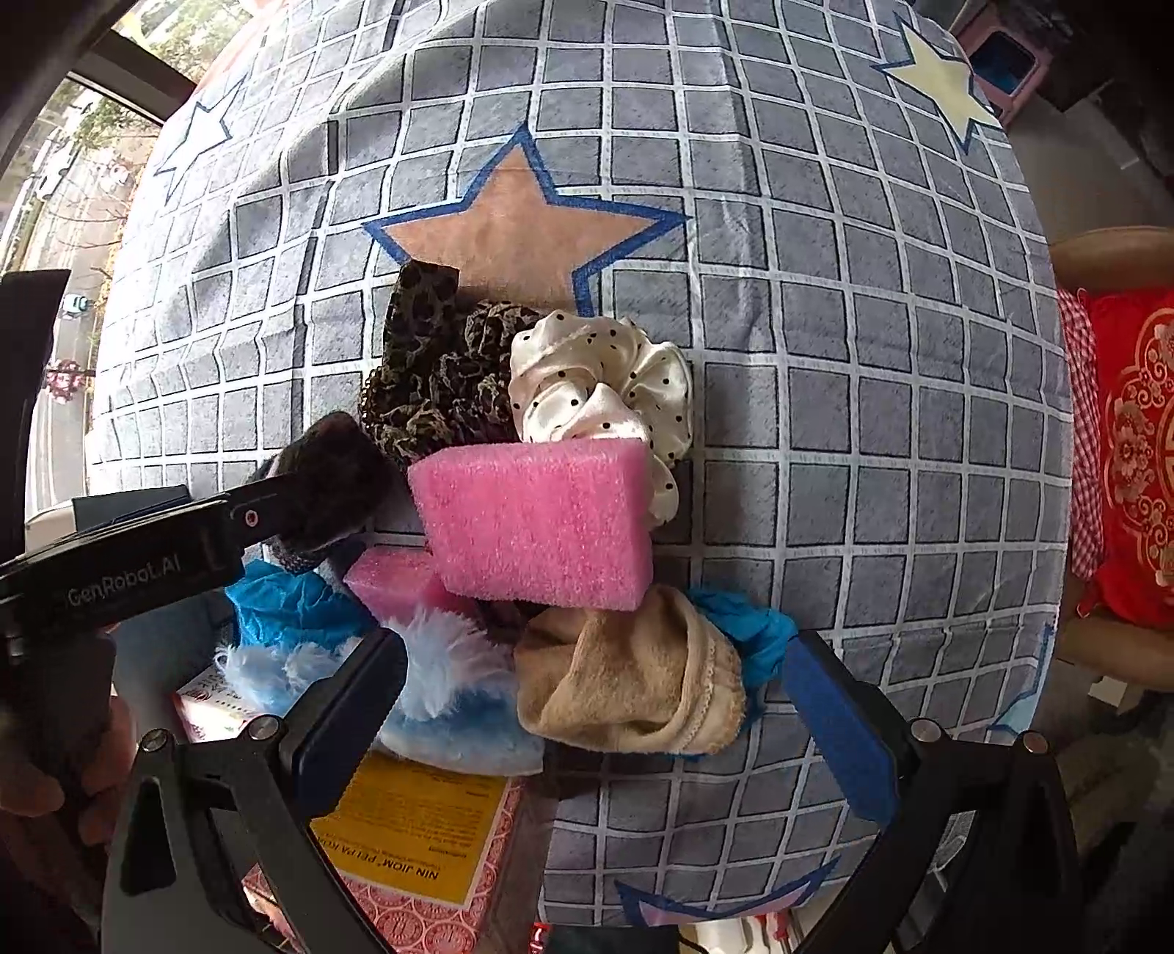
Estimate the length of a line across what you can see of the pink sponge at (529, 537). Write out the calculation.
Real size ≈ 4.6 cm
Endpoints: (528, 444), (530, 600)
Apparent size = √((530 − 528)² + (600 − 444)²) = 156 px
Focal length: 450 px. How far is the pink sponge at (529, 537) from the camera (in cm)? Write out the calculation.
Depth = focal length × real size ÷ apparent size = 450 × 4.6 ÷ 156 = 13.3 cm
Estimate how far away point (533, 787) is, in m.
0.154
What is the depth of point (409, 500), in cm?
20.1
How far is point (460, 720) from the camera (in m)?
0.135
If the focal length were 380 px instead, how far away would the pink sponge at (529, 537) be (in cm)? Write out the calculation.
Depth = focal length × real size ÷ apparent size = 380 × 4.6 ÷ 156 = 11.2 cm
